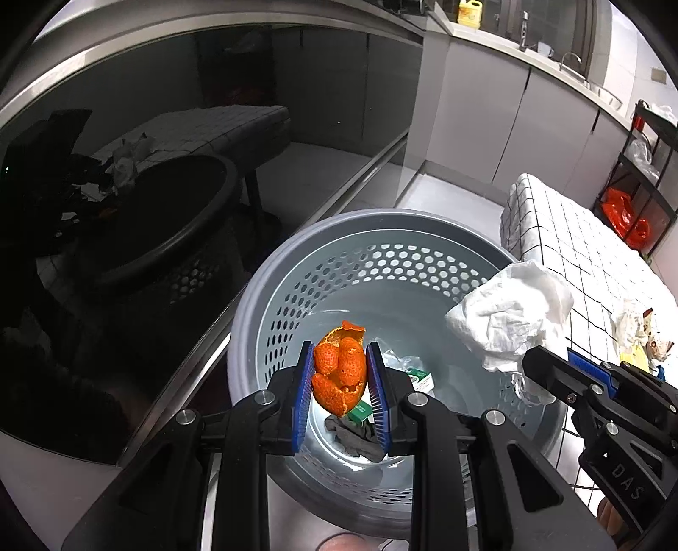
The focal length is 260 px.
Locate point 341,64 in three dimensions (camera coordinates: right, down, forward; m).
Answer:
(0.002, -0.262, 0.229)

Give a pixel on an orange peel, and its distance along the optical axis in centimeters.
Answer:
[340,373], 10.4 centimeters

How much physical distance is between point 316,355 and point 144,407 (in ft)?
0.677

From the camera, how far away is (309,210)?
13.33 inches

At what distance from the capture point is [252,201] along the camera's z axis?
0.769 feet

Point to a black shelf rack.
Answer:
[644, 178]

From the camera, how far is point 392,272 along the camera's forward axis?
0.944ft

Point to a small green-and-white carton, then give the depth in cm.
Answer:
[420,379], 34.1 cm

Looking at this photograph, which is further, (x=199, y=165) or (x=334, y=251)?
(x=334, y=251)

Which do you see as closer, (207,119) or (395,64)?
(207,119)

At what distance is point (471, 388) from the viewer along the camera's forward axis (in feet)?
0.927

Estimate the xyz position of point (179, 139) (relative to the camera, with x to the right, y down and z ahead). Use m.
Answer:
(-0.107, -0.097, 0.129)

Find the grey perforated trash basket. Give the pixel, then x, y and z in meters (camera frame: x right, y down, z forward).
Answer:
(297, 271), at (-0.036, -0.010, 0.217)

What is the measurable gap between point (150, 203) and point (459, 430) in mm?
209

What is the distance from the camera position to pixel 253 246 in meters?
0.268

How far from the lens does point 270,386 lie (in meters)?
0.087

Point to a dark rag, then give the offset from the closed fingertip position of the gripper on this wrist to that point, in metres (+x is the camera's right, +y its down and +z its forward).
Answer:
[356,439], offset (0.023, 0.174, 0.174)

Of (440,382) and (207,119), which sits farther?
(440,382)

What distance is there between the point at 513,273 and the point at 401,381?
9.0 centimetres

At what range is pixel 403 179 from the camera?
33.02 inches

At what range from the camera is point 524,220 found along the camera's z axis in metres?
0.325

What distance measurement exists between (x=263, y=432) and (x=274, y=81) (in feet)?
0.794
